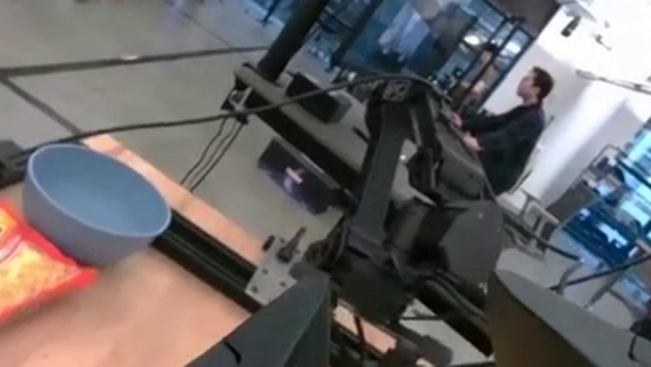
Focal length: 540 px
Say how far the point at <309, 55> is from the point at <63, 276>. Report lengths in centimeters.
about 76.1 centimeters

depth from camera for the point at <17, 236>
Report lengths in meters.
about 0.491 meters

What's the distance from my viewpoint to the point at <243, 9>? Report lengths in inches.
about 203.1 inches

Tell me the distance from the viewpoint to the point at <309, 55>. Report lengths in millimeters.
about 1133 millimeters

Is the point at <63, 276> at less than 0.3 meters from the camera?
nope

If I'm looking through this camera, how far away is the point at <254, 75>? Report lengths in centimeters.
about 109.8 centimeters

